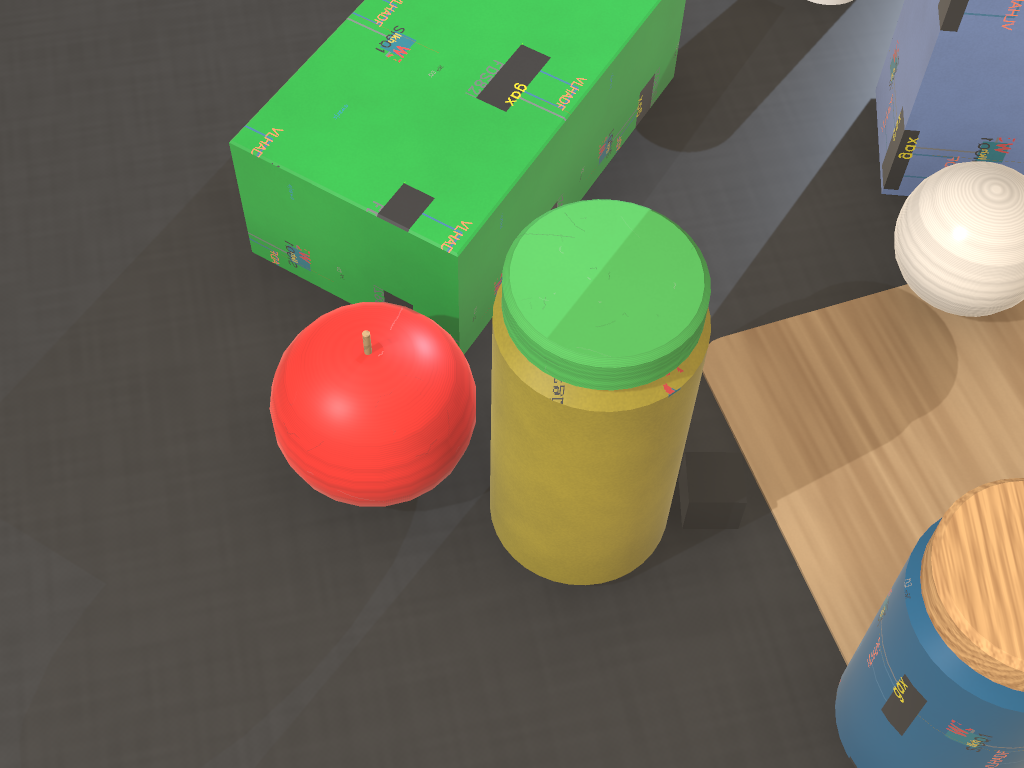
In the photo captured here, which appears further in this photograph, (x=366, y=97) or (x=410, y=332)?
(x=366, y=97)

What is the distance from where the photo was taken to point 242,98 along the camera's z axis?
611 millimetres

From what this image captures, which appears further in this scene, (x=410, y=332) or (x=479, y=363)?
(x=479, y=363)

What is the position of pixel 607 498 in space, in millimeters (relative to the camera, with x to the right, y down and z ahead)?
(28, 34, 438)

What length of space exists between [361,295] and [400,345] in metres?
0.080

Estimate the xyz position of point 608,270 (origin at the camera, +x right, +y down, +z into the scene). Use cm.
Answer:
(2.6, -3.1, 39.6)

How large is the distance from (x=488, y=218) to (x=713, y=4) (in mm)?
208

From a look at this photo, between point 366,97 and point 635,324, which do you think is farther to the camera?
point 366,97

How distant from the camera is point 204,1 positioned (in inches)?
25.23

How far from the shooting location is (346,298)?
0.554m

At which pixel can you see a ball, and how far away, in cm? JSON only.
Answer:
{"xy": [964, 239], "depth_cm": 51.4}

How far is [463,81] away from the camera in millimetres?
531

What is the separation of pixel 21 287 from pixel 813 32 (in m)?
0.347

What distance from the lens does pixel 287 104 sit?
1.717 feet

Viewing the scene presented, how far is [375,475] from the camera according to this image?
0.469m

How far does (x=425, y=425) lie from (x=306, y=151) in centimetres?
11.3

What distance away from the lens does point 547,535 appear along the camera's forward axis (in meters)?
0.464

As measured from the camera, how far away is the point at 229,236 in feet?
1.876
